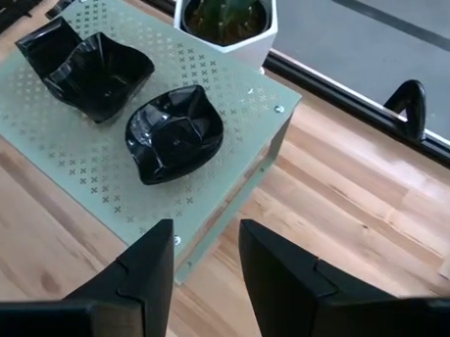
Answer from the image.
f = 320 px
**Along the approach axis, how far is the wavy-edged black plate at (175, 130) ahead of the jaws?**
To be level with the wavy-edged black plate at (175, 130), the gripper must still advance 0.197 m.

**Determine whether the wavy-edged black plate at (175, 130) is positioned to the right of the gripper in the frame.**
no

